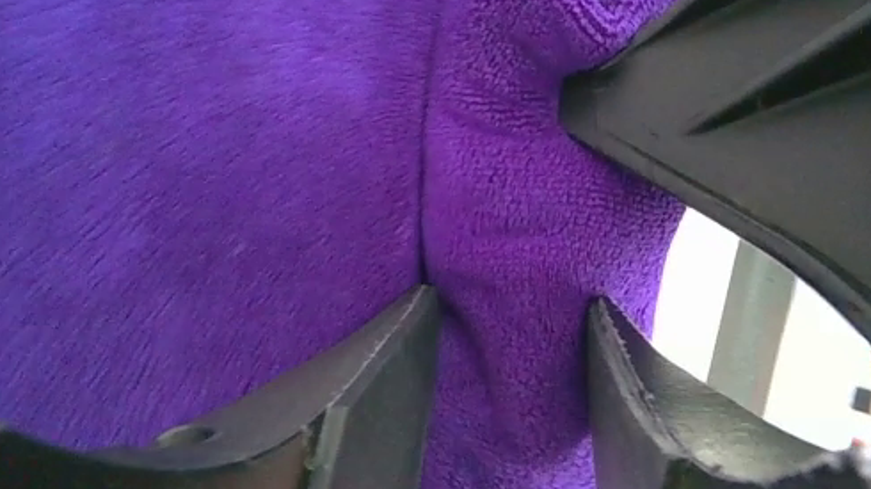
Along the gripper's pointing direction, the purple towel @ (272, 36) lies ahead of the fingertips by 0.019m.
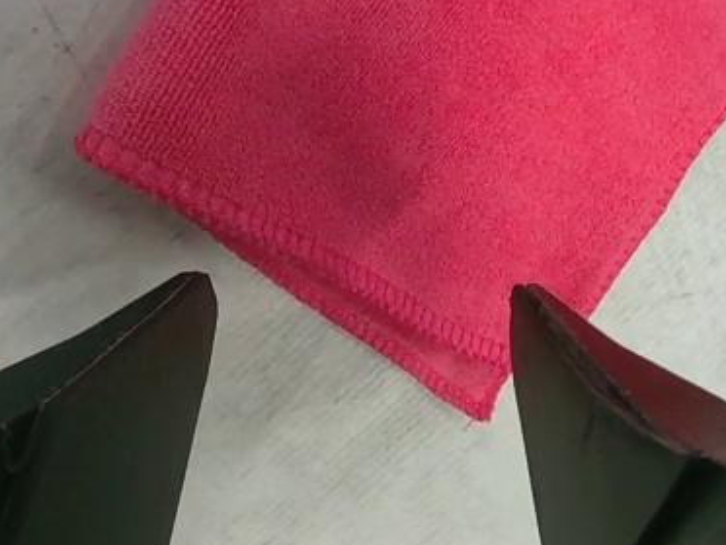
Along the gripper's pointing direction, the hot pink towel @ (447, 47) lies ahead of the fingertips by 0.051m.
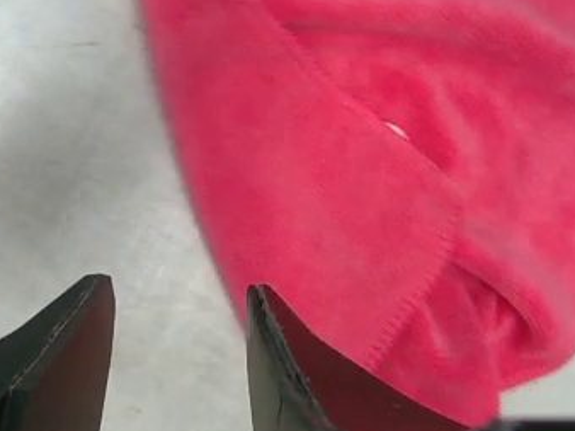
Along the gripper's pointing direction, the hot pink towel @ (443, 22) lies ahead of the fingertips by 0.151m.
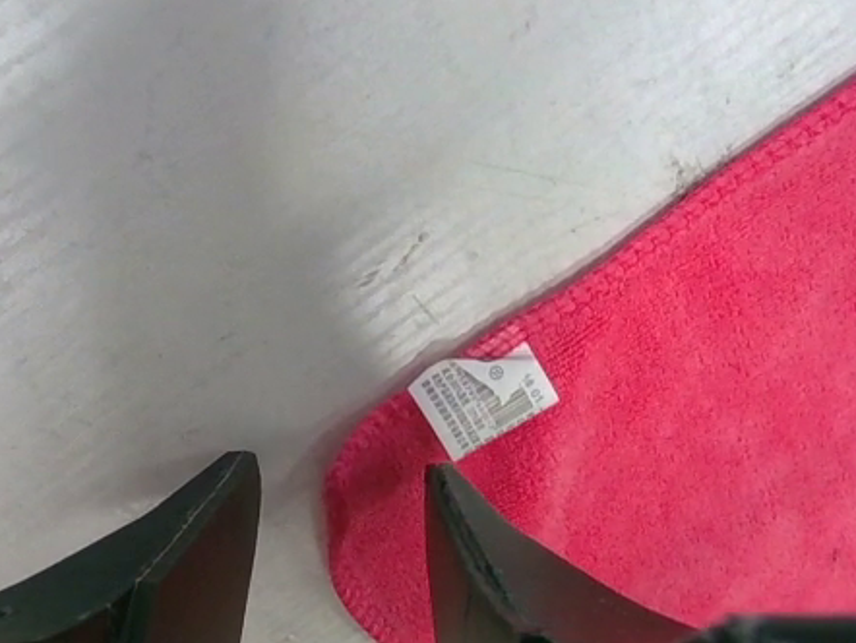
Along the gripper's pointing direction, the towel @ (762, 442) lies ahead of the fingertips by 0.024m.
